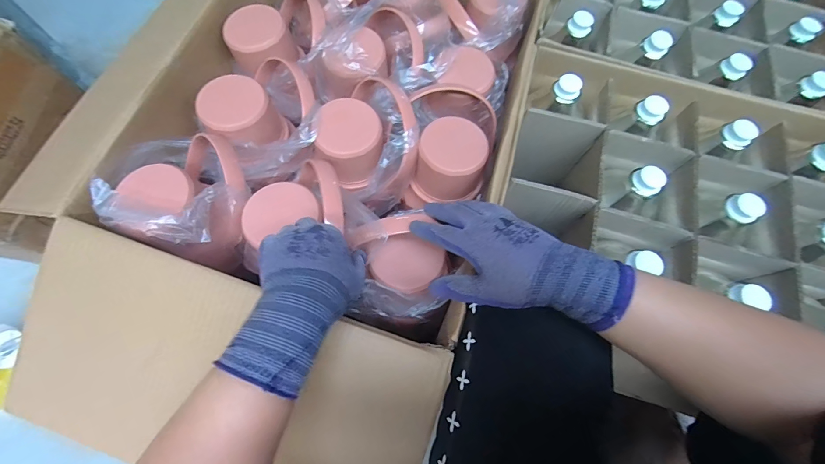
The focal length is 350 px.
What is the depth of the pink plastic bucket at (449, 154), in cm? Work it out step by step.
Edge pixels: (449, 83), (449, 202)
Physical span ≈ 18.9 cm
Apparent span = 202 - 83 = 119 px
Distance = focal length * physical span / apparent span = 350 * 18.9 / 119 = 55.6 cm
